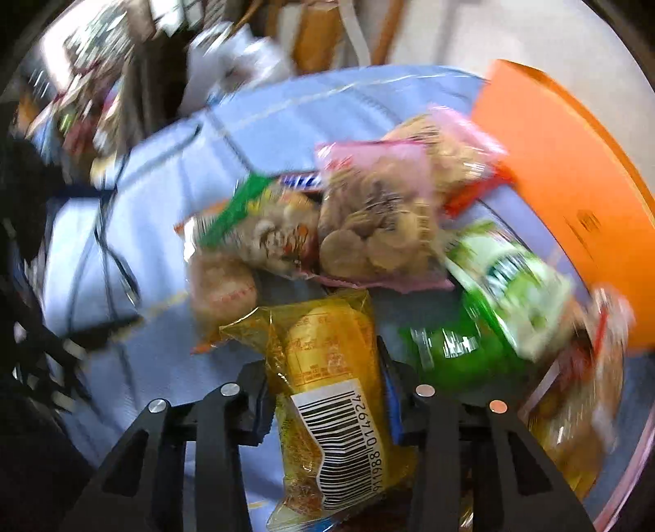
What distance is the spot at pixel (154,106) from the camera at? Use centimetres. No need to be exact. 36 cm
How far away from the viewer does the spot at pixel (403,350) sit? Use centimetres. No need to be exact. 14 cm
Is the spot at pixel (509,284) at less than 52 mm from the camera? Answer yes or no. No
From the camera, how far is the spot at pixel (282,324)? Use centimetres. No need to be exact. 10 cm
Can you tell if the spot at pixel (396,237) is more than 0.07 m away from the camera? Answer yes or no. Yes
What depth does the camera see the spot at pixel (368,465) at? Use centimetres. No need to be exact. 7 cm
